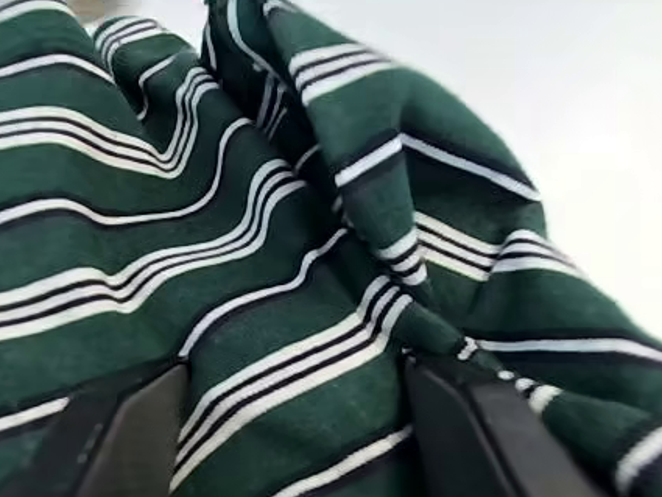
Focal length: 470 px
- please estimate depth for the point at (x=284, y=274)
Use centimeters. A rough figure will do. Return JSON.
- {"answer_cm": 11}
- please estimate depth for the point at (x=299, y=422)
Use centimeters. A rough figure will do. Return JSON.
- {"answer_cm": 9}
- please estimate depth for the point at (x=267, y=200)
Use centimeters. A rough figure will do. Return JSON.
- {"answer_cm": 12}
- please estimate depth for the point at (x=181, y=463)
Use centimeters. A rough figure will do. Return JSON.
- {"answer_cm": 9}
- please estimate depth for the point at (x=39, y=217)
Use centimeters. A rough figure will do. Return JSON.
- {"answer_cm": 10}
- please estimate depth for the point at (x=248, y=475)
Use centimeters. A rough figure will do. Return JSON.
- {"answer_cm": 8}
